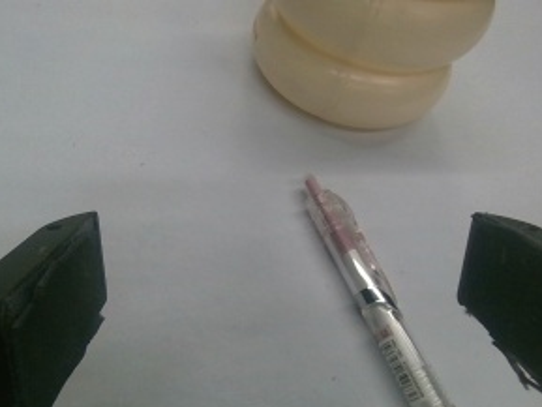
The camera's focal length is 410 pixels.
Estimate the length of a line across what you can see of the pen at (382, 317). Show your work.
Real size ≈ 1.1 cm
Endpoints: (369, 325), (398, 309)
Size in pixels = sqrt((398 - 369)^2 + (325 - 309)^2) = 33 px
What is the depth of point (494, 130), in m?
0.222
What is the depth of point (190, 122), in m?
0.185
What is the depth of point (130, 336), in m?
0.126
